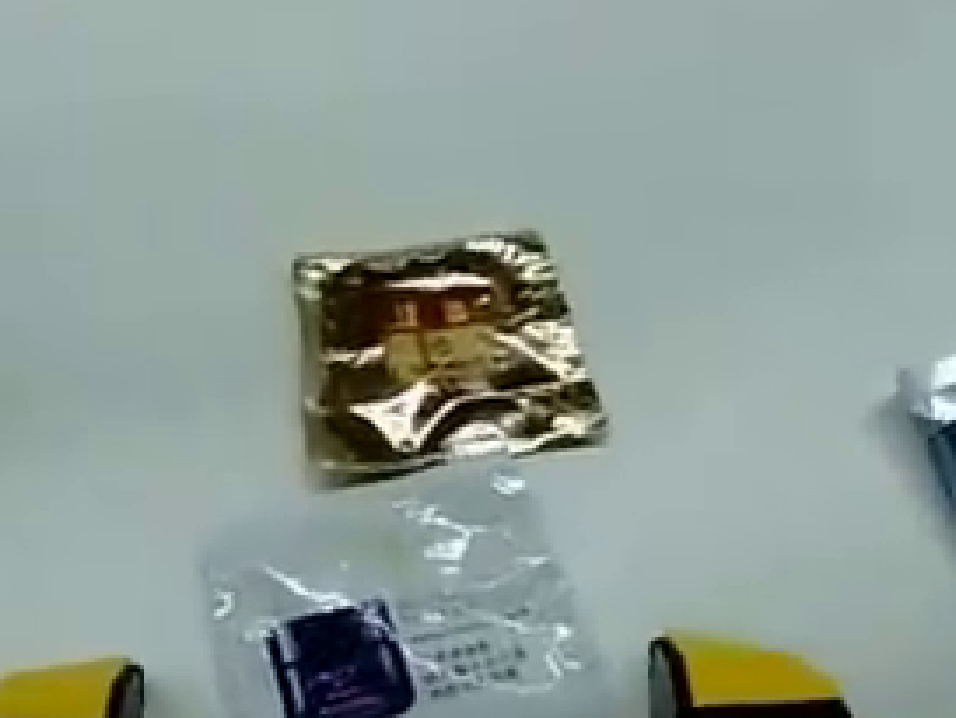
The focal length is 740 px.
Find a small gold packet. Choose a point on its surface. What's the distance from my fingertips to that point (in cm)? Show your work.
Where the fingertips would meet: at (370, 598), depth ≈ 12.4 cm
Small gold packet: at (442, 348), depth ≈ 16.9 cm
Forward = object depth − fingertip depth = 16.9 − 12.4 = 4.5 cm
Right of the fingertips ≈ 1.6 cm
Down from the fingertips ≈ -4.2 cm
Distance = √(forward² + right² + down²) = √(4.5² + 1.6² + (-4.2)²) = 6.4 cm
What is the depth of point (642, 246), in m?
0.189
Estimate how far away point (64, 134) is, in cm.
23.6
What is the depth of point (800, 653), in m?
0.116
